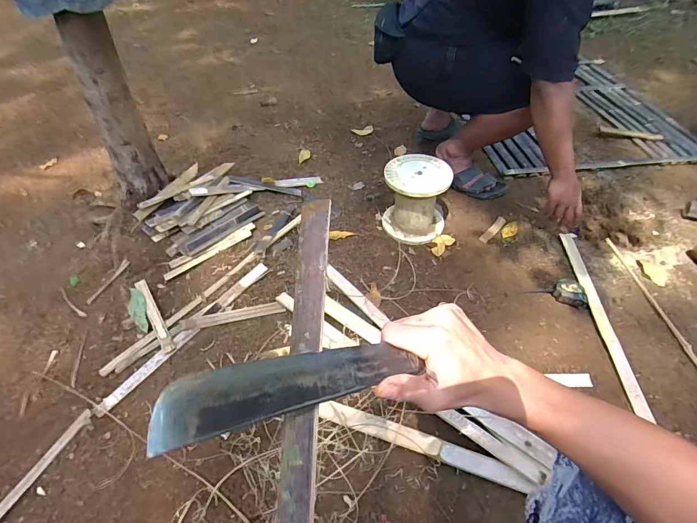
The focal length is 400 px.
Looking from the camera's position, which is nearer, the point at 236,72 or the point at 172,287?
the point at 172,287

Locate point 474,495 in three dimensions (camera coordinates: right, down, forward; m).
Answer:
(0.238, 0.442, 0.749)

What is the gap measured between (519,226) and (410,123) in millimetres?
807

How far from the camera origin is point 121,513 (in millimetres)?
752

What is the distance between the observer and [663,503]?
0.986 ft

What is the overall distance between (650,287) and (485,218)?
50.5 centimetres

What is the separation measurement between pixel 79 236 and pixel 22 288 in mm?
207

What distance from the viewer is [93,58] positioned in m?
0.912

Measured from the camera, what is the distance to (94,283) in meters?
1.111

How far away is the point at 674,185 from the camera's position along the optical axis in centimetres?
149.9

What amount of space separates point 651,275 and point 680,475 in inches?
42.82

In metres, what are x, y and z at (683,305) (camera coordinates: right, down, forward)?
(0.899, 0.119, 1.046)

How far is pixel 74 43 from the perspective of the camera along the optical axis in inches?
34.96

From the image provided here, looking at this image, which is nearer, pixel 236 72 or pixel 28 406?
pixel 28 406

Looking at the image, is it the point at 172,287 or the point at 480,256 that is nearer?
the point at 172,287

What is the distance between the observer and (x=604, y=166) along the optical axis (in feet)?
5.227

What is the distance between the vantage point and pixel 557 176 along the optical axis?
110.7 centimetres

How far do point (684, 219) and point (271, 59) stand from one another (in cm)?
239.7

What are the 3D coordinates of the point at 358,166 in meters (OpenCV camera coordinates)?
(0.042, -0.380, 1.600)

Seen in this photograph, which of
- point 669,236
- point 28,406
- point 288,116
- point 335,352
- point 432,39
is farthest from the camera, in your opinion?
point 288,116

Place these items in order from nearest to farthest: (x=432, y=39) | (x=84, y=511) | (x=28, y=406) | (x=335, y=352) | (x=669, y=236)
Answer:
(x=335, y=352), (x=84, y=511), (x=28, y=406), (x=432, y=39), (x=669, y=236)

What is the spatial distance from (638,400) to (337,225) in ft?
2.974

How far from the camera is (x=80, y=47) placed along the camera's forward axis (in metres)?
0.891
